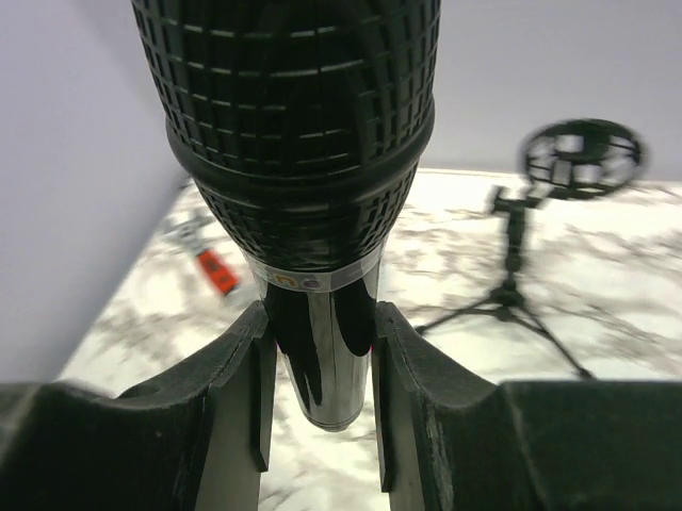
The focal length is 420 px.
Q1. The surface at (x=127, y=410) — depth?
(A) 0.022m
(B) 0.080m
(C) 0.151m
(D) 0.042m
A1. D

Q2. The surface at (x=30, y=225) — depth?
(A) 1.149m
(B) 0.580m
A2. B

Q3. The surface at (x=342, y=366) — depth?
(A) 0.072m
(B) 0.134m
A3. B

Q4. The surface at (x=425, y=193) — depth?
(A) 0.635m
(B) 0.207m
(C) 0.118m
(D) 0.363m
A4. A

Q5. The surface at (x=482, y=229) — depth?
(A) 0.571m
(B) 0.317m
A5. A

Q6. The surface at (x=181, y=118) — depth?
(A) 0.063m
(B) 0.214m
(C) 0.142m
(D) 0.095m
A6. A

